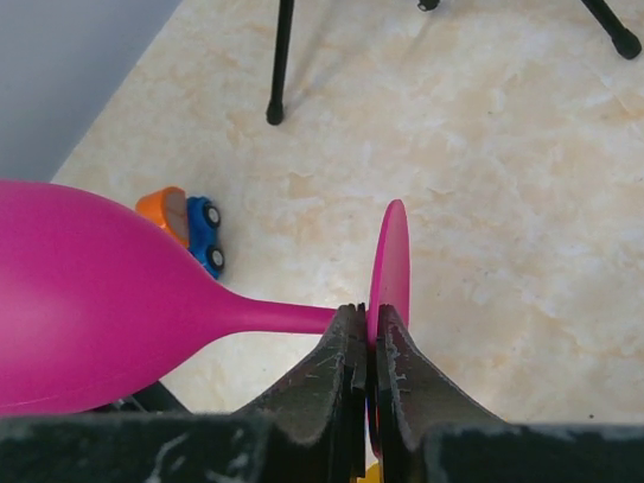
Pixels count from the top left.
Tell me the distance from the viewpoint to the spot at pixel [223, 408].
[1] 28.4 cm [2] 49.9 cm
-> [2] 49.9 cm
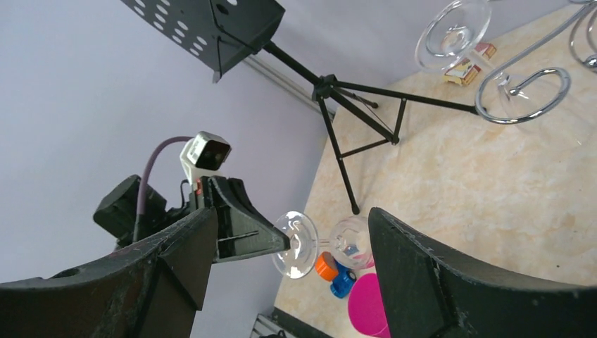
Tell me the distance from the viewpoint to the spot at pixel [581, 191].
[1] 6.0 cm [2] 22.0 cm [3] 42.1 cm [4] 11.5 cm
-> [3] 42.1 cm
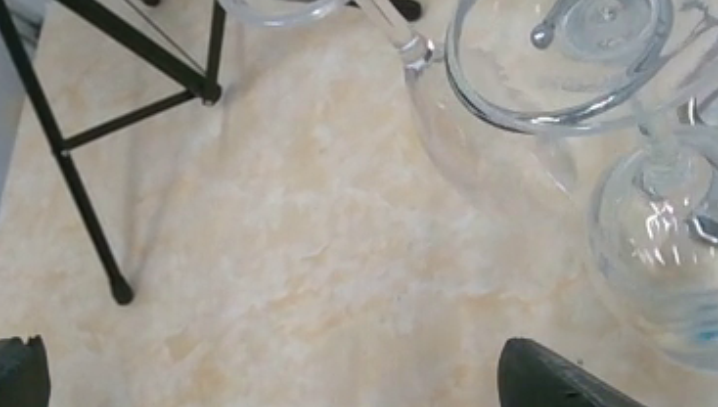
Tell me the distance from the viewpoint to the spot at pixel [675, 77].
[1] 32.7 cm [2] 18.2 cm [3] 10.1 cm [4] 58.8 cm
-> [2] 18.2 cm
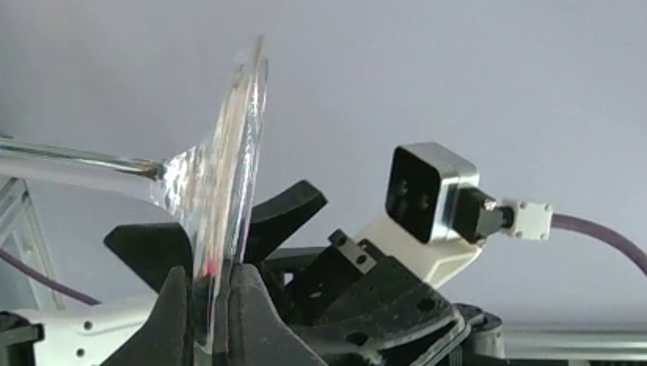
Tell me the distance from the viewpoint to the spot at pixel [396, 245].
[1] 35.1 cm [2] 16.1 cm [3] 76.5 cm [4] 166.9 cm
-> [1] 35.1 cm
